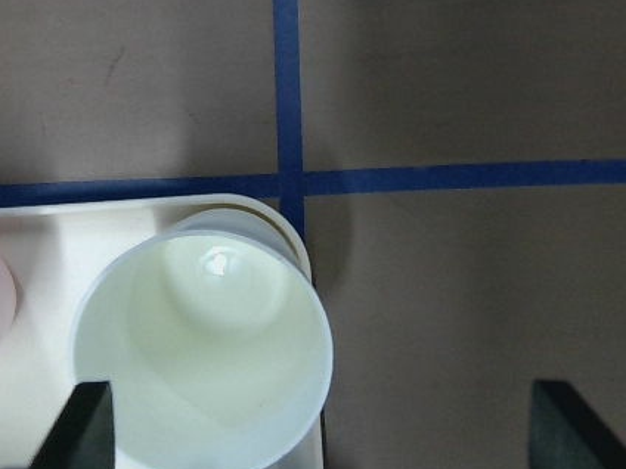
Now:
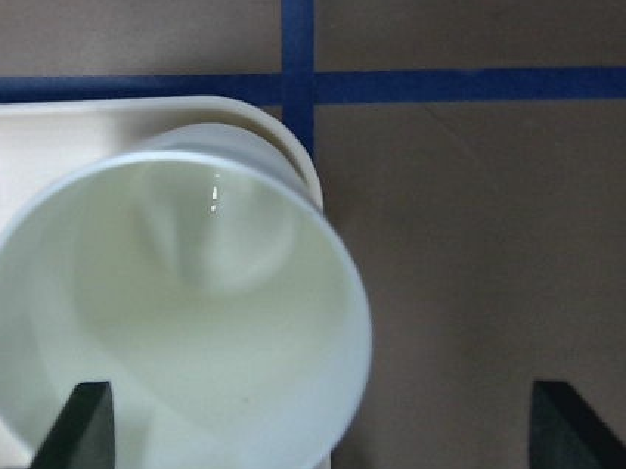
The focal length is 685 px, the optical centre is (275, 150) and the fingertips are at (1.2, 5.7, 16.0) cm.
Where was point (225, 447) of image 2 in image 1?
[238, 437]
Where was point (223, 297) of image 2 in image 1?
[236, 336]
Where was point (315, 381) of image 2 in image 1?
[295, 395]
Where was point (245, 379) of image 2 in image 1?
[249, 395]
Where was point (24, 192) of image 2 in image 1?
[87, 266]
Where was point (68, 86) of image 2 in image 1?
[120, 187]
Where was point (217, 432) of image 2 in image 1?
[232, 428]
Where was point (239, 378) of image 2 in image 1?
[245, 394]
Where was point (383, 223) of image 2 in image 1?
[358, 283]
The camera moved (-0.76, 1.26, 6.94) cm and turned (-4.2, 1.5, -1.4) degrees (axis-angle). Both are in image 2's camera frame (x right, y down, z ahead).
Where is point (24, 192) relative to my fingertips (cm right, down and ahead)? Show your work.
Match in image 1: (87, 266)
Lens distortion: small
Corrected for the turn = (87, 266) rotated by (4.2, -1.5, 1.4) degrees = (67, 211)
Parallax in x = 67 − 24 = 43 px
Pixels from centre = 67 − 275 = -208 px
Depth = (focal length × move right − pixels from centre × move ahead) ÷ parallax = (685 × (-0.76) − (-208) × 6.94) ÷ 43 = (-520.6 − (-1443.52)) ÷ 43 = 922.92 ÷ 43 = 21.5 cm
Right of the camera = (x − centre x) × depth ÷ focal length = (24 − 275) × 21.5 ÷ 685 = -7.9 cm
Down from the camera = (y − centre y) × depth ÷ focal length = (192 − 150) × 21.5 ÷ 685 = 1.3 cm
From the fingertips = (right, down, depth) − fingertips = (-7.9, 1.3, 21.5) − (1.2, 5.7, 16.0) = (-9.1, -4.4, 5.5) cm
Would closing now pinch that exact spot? no
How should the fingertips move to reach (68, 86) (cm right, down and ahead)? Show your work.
Match in image 1: (120, 187)
Lens distortion: small
Corrected for the turn = (120, 187) rotated by (4.2, -1.5, 1.4) degrees = (101, 133)
Parallax in y = 133 − 86 = 47 px
Pixels from centre = 133 − 150 = -17 px
Depth = (focal length × move down − pixels from centre × move ahead) ÷ parallax = (685 × 1.26 − (-17) × 6.94) ÷ 47 = (863.1 − (-117.98)) ÷ 47 = 981.08 ÷ 47 = 20.9 cm
Right of the camera = (x − centre x) × depth ÷ focal length = (68 − 275) × 20.9 ÷ 685 = -6.3 cm
Down from the camera = (y − centre y) × depth ÷ focal length = (86 − 150) × 20.9 ÷ 685 = -2.0 cm
From the fingertips = (right, down, depth) − fingertips = (-6.3, -2.0, 20.9) − (1.2, 5.7, 16.0) = (-7.5, -7.7, 4.9) cm
Would closing now pinch that exact spot? no
